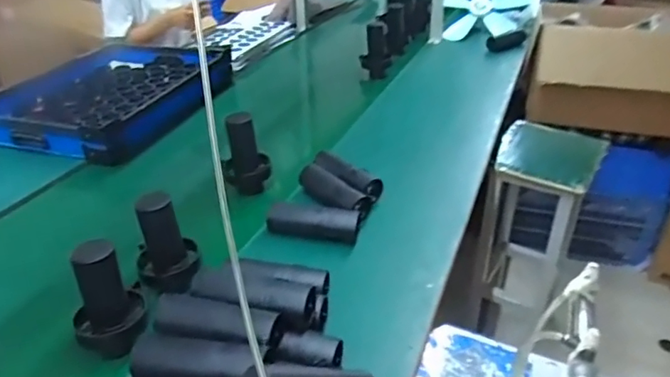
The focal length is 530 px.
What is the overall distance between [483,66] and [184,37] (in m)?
1.15

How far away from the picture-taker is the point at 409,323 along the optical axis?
0.79 metres

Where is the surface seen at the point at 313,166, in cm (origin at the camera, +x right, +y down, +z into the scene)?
(-4.5, -4.6, 110.2)

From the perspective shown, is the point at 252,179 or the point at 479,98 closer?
the point at 252,179

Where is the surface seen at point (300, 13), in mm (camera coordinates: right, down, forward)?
(-145, -735, 2236)

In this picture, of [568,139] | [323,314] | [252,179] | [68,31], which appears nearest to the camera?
[323,314]

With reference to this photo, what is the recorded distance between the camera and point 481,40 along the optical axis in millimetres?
2057

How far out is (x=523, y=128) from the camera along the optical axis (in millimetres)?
1576

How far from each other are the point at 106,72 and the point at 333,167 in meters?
0.98

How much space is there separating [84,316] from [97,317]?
27mm

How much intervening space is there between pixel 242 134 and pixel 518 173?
0.72 metres

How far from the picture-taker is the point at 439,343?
76.6 centimetres

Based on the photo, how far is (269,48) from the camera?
205.0cm

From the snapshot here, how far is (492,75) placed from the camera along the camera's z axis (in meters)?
1.86

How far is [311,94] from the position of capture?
243.7 cm

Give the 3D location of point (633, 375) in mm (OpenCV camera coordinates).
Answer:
(938, 589, 1677)

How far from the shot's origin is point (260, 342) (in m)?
0.64

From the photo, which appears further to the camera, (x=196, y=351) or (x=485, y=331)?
(x=485, y=331)

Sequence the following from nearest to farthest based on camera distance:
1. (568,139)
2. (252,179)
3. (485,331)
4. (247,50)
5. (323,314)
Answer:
(323,314) → (252,179) → (568,139) → (485,331) → (247,50)

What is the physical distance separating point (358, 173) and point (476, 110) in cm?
75.0

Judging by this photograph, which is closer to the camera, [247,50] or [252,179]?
[252,179]

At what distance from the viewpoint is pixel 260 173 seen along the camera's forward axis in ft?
3.70

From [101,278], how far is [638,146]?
176.0 centimetres
